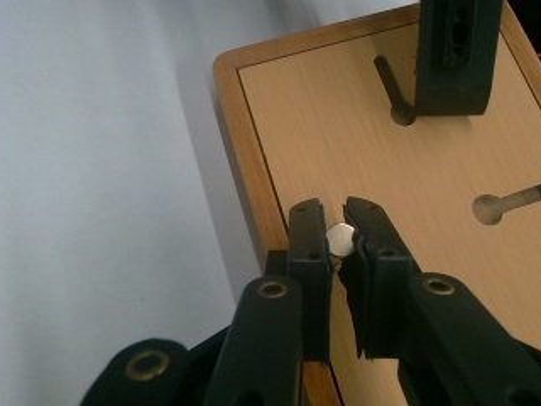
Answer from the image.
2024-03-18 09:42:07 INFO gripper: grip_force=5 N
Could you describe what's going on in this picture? A dark gripper reaches in from the bottom of the view, with a small, shiny round item between its fingertips. Beneath it is a wooden panel with a raised rim and keyhole-like markings, resting beside a plain pale surface. Another dark part pokes in from the top.
distance camera the board located at <450, 254>
Give it in mm. 109 millimeters.
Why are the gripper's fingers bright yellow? They aren't yellow; the gripper's fingers are dark, nearly black.
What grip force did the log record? 5 N
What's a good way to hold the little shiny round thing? Pinch it gently by its sides.
